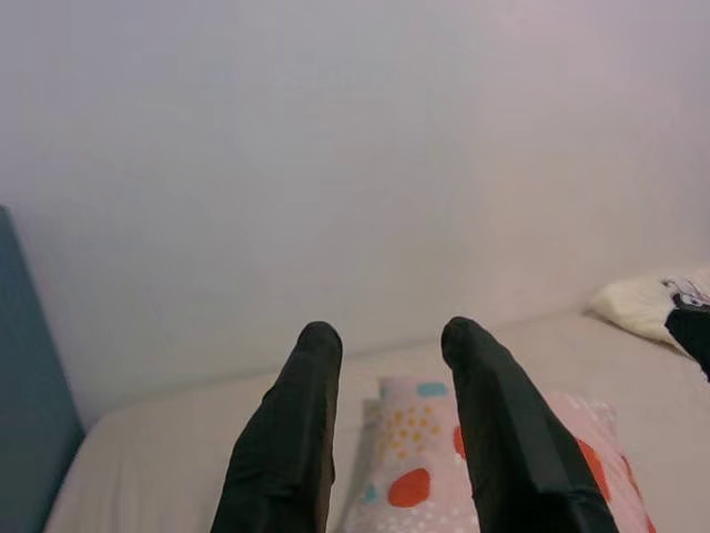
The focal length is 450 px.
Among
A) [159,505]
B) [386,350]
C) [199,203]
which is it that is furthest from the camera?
[386,350]

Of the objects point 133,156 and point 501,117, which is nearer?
point 133,156

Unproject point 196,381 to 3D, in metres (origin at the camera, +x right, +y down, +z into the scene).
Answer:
(-0.333, 0.237, 0.940)

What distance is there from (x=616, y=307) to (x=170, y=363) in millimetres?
1065

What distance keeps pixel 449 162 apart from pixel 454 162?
0.011 m

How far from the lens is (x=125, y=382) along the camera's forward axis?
2.932ft

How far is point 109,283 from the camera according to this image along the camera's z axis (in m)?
0.833

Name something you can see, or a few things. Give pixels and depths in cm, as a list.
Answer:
- pillow (444, 455): 56.7 cm

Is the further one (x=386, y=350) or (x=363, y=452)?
(x=386, y=350)

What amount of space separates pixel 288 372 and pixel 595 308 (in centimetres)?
130.2

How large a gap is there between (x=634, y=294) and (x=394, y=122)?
0.800 meters

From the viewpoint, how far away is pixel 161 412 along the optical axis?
0.887 m

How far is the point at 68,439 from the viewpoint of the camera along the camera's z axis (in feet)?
2.654

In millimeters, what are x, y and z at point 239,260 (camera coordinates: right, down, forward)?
(-233, -10, 890)

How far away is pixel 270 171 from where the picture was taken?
0.860 m

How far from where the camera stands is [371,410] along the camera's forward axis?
0.852m

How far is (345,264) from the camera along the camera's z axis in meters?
0.965

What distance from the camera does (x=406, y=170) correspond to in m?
0.942
